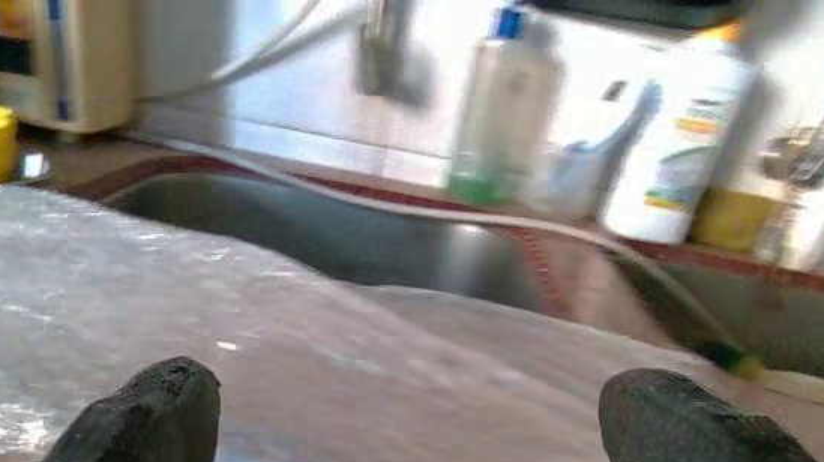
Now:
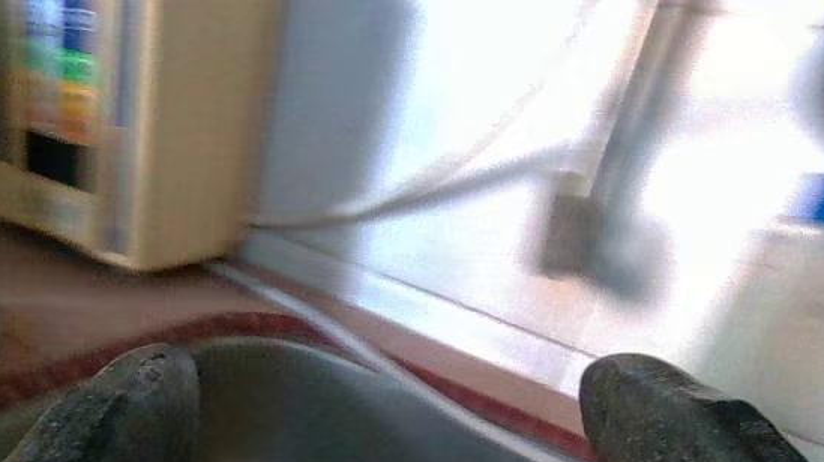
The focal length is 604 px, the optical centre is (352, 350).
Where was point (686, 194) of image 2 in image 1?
[435, 32]
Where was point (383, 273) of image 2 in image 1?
[249, 119]
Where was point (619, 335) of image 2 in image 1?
[411, 132]
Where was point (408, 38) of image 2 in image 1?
out of view
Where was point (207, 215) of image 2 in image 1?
[117, 87]
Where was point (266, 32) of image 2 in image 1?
out of view
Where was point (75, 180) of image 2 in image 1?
[19, 68]
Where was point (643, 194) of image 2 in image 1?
[410, 35]
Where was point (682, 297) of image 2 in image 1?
[443, 99]
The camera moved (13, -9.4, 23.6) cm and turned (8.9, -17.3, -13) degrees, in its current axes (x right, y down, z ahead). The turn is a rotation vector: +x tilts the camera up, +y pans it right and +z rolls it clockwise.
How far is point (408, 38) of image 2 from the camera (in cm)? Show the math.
Same point in image 1: out of view, so can't triangulate
Depth ≈ 46.7 cm
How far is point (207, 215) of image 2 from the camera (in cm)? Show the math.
Same point in image 1: (117, 87)
Lens distortion: small
Without the rotation = (117, 87) rotated by (-8.9, 17.3, 13) degrees = (363, 181)
Shift in x = 363 − 207 = 156 px
Pixels from centre = 363 − 352 = 11 px
Depth = (focal length × move right − pixels from centre × move ahead) ÷ shift = (604 × 13 − 11 × 23.6) ÷ 156 = (7852 − 259.6) ÷ 156 = 7592.4 ÷ 156 = 48.7 cm
